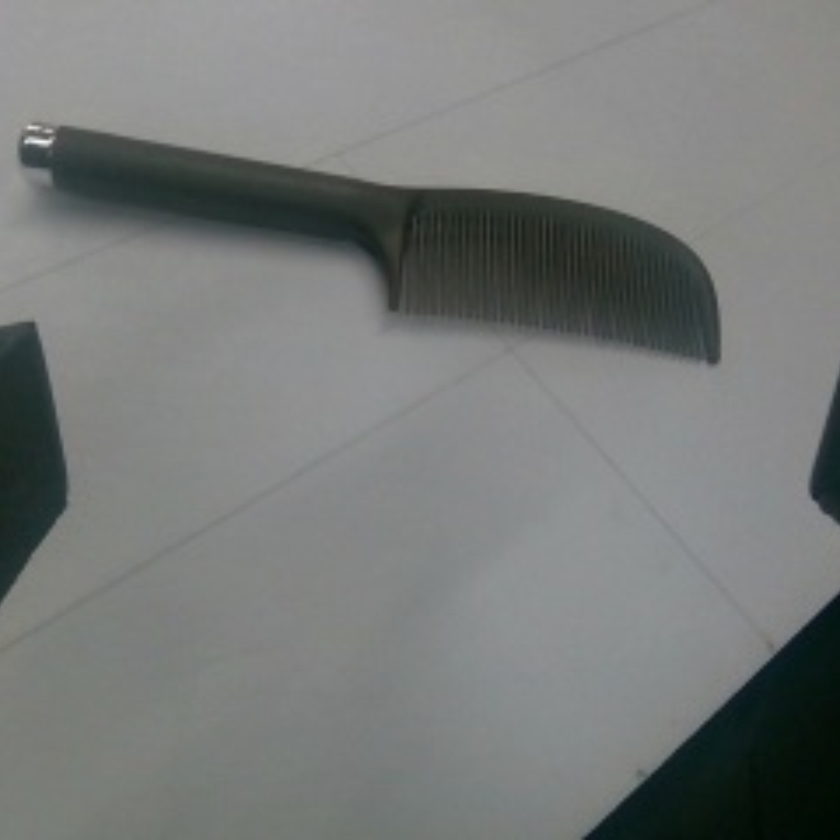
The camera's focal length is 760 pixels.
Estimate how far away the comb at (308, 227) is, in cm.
23.5
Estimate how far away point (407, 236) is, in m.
0.23
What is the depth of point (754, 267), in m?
0.26
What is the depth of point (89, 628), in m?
0.17
